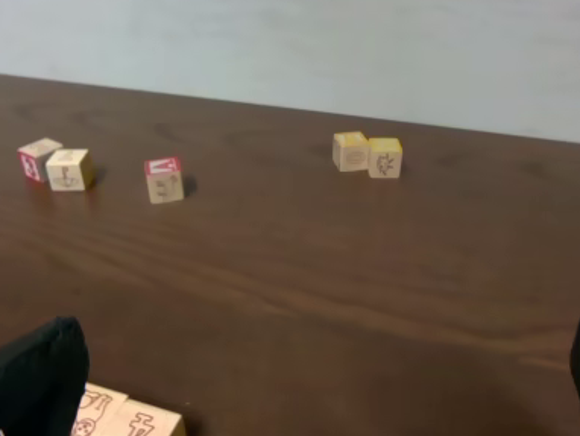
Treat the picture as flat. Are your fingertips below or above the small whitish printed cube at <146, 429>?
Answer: The fingertips appear above the small whitish printed cube at <146, 429> in the picture.
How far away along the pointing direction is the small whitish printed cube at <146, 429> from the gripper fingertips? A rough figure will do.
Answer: The small whitish printed cube at <146, 429>: 8cm.
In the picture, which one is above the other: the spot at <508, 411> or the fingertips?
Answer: The fingertips appear above the spot at <508, 411> in the picture.
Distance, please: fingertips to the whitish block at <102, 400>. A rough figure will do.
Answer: That's about 19cm.
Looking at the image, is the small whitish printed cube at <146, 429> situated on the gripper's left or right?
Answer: Left for the small whitish printed cube at <146, 429>.
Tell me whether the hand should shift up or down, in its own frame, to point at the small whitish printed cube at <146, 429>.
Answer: Move the gripper down.
